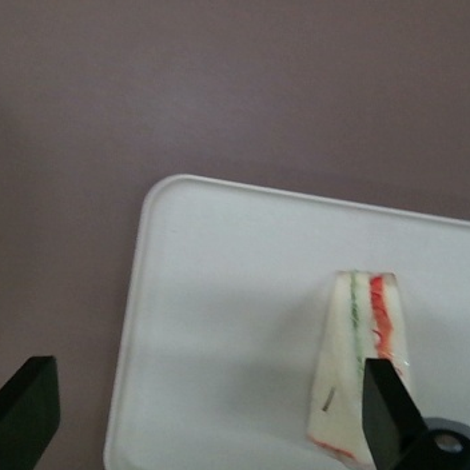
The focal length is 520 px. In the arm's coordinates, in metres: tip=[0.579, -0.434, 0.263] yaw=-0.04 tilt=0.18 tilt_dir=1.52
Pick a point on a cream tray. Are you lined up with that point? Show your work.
Cream tray: pixel (224, 314)
Where the gripper would land: (236, 267)
Error right in the image: about -0.010 m
Error up in the image: about -0.037 m
Image right, in the arm's axes = (cos(yaw), sin(yaw)) = (cos(-0.04), sin(-0.04)) = (0.999, -0.040)
Image up, in the arm's axes = (-sin(yaw), cos(yaw)) = (0.040, 0.999)
Move = error right * image right + error up * image up = -0.010 * (0.999, -0.040) + (-0.037) * (0.040, 0.999) = (-0.011, -0.037) m
Goal = tip + move = (0.579, -0.434) + (-0.011, -0.037) = (0.568, -0.471) m
Distance to move = sqrt((-0.011)^2 + (-0.037)^2) = 0.039 m
Lined up (within 0.02 m)? 0.039 >= 0.02, so no
